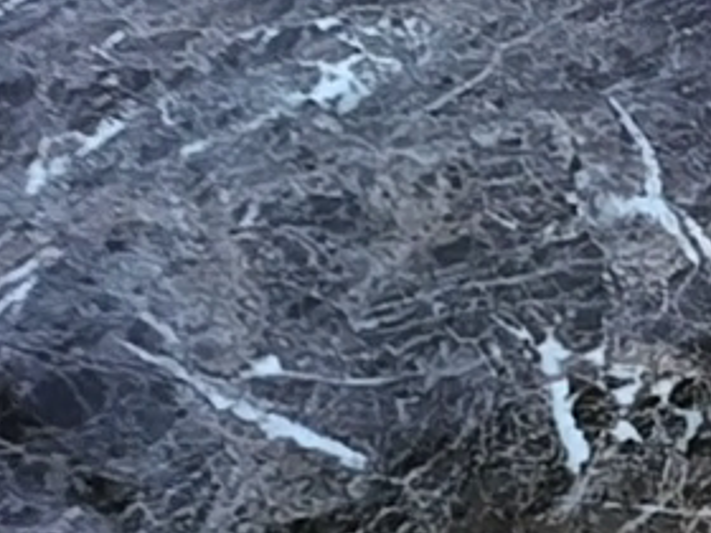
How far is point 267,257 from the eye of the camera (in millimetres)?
266

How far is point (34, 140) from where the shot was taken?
321 mm

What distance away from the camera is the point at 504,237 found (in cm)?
25.3

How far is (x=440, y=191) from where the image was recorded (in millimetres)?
267

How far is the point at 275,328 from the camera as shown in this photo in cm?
25.2

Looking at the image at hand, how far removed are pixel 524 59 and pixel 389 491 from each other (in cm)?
15.8

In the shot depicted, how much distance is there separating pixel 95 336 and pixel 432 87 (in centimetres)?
14.0

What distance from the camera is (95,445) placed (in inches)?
9.48

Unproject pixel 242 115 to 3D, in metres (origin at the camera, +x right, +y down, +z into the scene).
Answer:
(-0.040, -0.053, 0.304)

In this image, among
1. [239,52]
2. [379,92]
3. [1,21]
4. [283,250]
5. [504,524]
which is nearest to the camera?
[504,524]

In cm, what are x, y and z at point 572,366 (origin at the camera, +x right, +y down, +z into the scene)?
(5.7, 2.7, 22.5)

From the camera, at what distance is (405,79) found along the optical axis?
29.9 centimetres

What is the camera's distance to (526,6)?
309mm

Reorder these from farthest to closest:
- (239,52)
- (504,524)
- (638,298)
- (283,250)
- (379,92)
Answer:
1. (239,52)
2. (379,92)
3. (283,250)
4. (638,298)
5. (504,524)

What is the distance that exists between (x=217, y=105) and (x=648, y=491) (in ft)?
0.652

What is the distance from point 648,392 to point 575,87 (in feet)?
0.374

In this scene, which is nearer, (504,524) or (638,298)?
(504,524)

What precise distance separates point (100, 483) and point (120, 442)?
13 millimetres

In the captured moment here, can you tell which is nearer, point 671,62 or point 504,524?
point 504,524

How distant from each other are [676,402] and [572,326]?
0.036m

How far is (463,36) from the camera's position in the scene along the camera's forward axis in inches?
12.07

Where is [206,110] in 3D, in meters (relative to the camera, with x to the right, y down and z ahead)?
(-0.054, -0.056, 0.310)

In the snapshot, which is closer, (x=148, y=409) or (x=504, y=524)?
(x=504, y=524)
